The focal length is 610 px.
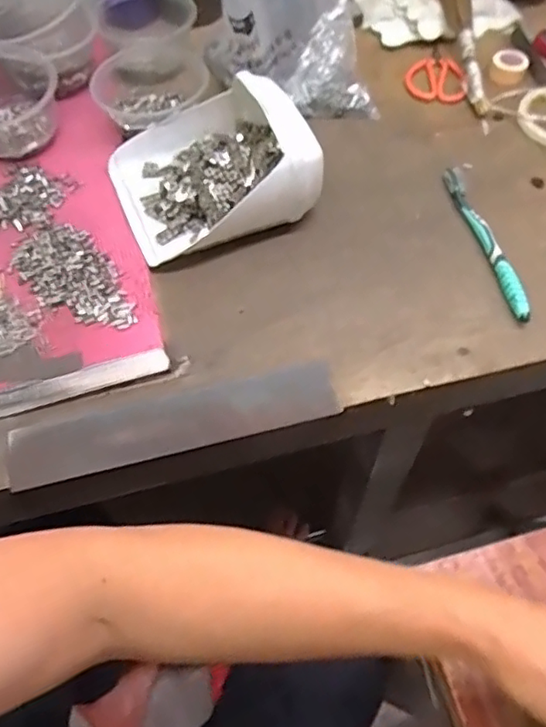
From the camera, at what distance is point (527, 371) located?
50.7 cm

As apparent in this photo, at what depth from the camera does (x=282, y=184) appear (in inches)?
20.08

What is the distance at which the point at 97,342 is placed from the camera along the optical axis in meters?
0.498

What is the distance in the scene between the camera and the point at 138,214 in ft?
1.839

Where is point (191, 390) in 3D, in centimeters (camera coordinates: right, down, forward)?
(-6.4, 2.1, 48.8)

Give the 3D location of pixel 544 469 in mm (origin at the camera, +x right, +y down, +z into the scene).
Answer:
(450, 175, 1028)

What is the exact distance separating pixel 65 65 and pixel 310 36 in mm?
255

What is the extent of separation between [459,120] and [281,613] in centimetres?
54.5

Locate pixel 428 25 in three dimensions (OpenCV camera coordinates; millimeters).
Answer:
(183, -400, 706)

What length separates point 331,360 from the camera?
498 millimetres

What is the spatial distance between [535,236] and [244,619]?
1.427 ft

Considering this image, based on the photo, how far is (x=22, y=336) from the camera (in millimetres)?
497

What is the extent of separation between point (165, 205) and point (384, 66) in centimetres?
34.1

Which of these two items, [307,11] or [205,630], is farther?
[307,11]

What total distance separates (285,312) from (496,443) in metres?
0.708

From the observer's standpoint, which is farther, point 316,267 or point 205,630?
point 316,267

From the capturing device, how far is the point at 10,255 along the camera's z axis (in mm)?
539

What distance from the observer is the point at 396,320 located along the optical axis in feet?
1.700

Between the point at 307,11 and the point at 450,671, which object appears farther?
the point at 307,11

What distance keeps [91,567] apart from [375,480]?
38.9 centimetres

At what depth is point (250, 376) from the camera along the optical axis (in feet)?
1.624

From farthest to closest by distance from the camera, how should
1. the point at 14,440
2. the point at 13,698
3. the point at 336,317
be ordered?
the point at 336,317 > the point at 14,440 > the point at 13,698

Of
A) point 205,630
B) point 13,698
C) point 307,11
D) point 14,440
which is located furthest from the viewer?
point 307,11
